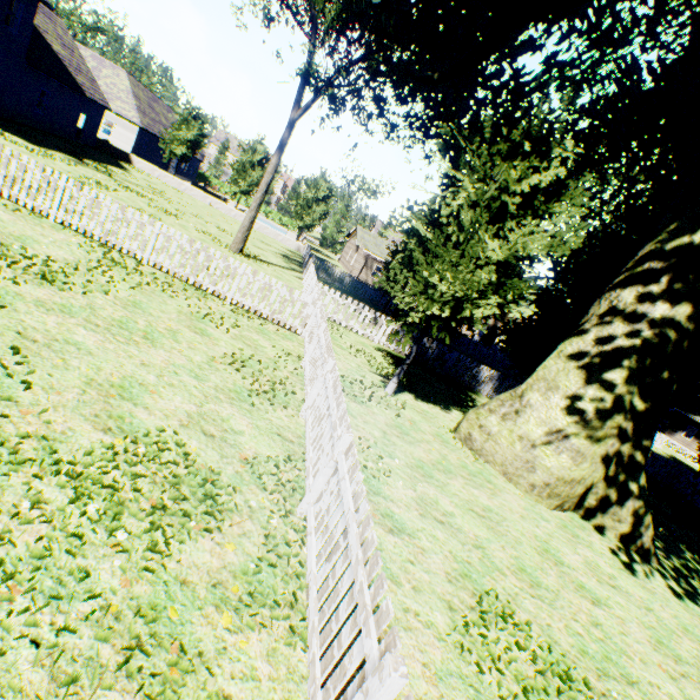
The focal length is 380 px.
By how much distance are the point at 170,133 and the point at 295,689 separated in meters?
41.4

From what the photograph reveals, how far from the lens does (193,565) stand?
3580 millimetres

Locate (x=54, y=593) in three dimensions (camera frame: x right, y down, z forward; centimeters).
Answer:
(-221, 182, 284)

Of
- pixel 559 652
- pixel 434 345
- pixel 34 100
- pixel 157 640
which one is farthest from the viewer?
pixel 34 100

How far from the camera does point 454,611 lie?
187 inches

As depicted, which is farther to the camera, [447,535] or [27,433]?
[447,535]

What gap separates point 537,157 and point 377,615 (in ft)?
31.9

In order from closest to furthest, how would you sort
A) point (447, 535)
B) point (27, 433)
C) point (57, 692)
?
point (57, 692)
point (27, 433)
point (447, 535)

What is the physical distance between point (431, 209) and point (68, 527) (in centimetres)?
909

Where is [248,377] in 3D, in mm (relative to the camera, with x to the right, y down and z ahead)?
(-2023, 541, 7454)

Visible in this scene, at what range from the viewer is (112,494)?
3733 mm

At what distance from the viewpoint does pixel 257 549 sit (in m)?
4.09

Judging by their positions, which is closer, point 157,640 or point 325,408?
point 157,640

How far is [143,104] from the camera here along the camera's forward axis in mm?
40632

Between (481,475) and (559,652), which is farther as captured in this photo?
(481,475)

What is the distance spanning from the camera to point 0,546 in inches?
115

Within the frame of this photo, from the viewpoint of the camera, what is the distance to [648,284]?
8.95 metres

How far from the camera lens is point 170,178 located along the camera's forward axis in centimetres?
3466

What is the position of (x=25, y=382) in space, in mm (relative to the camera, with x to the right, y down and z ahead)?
(-3889, 384, 4455)

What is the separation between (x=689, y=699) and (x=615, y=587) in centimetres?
196

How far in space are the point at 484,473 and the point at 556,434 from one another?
1.97 metres

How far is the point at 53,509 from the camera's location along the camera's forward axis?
3366 mm

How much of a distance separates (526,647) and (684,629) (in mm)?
5123
